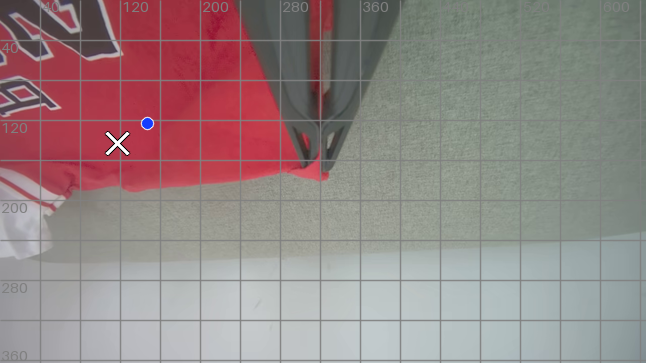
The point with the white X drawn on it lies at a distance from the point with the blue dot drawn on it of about 4 centimeters.
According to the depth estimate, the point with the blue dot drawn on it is 17 centimeters from the camera.
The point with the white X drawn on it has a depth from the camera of 19 centimeters.
